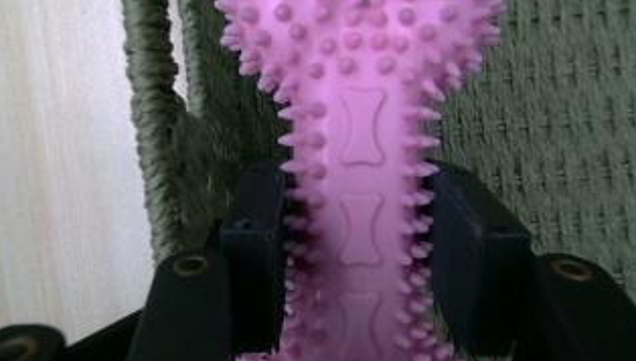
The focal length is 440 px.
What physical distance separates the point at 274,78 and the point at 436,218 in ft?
0.133

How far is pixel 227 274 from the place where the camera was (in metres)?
0.065

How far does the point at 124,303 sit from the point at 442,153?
178mm

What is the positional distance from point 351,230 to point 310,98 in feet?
0.078

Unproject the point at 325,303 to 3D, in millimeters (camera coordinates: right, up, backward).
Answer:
(1, -22, -81)

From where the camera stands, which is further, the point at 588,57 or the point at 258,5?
the point at 588,57

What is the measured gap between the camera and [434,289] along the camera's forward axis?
8.8 centimetres

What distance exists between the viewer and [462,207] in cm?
7.8

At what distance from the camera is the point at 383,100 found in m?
0.072

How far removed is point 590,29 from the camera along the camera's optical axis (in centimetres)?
20.8

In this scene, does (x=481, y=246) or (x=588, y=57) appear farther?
(x=588, y=57)

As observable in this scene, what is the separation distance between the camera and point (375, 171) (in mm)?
75

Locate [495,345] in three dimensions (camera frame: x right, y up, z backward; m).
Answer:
(0.030, -0.028, -0.076)

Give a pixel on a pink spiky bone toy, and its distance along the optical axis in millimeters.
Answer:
[359, 151], 74 millimeters

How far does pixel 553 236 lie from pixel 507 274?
167 mm

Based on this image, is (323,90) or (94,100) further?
(94,100)

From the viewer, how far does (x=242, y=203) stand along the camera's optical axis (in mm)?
78

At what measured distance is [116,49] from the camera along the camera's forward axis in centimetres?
21.7
